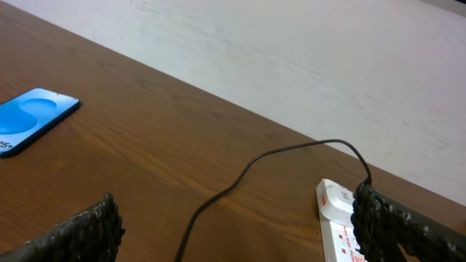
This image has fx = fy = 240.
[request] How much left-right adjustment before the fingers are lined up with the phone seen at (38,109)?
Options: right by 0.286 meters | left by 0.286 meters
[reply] left by 0.286 meters
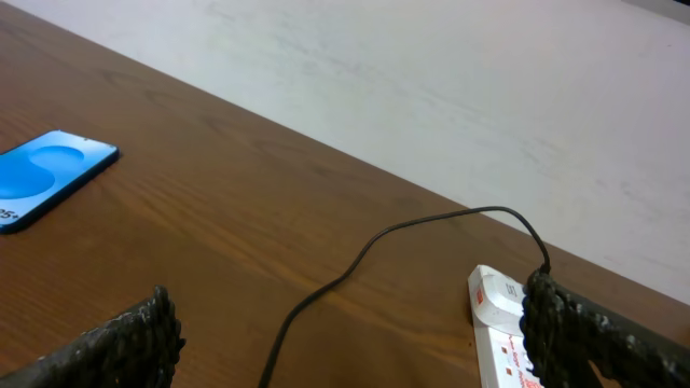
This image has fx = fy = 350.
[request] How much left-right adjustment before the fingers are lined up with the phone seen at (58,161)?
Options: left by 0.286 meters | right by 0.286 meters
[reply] left by 0.286 meters
